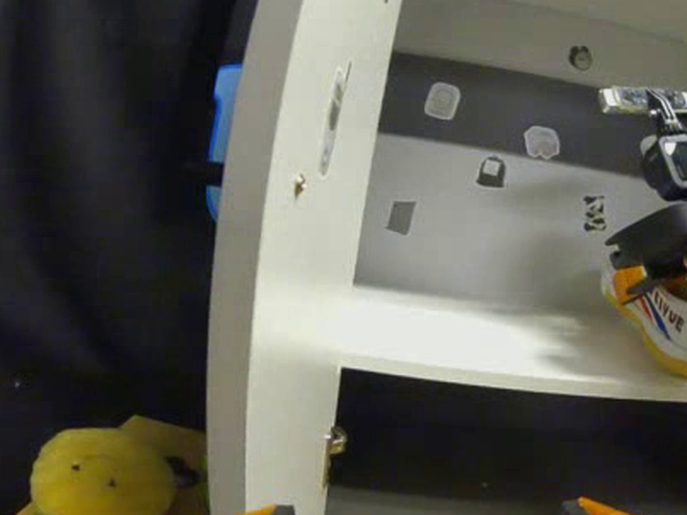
What distance separates the point at <428, 19> from the camera, in inches? A rough figure will do. Number only.
24
Which is farther from the spot the photo was taken from, the point at <686, 323> or the point at <167, 178>?
point at <167, 178>
Is the point at <217, 70> farther from the camera than the point at <488, 171>, or is it the other way around?
point at <217, 70>
please estimate depth for the point at <113, 420>
Report lengths in inches. A rough figure will do. Number only.
34
In this picture, how far from the camera is the point at <636, 512>, in inches? A rough figure will do. Number only.
18
I'm wondering how far the point at <428, 19> is from the point at <636, 512>. Report lengths in inches. A rough figure will do. Number only.
27
